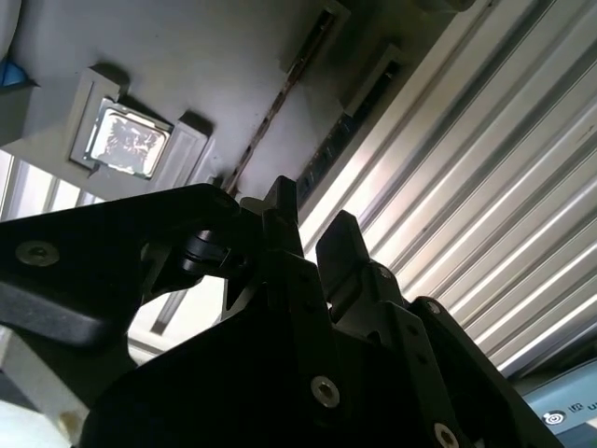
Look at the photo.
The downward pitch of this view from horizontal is 60°.
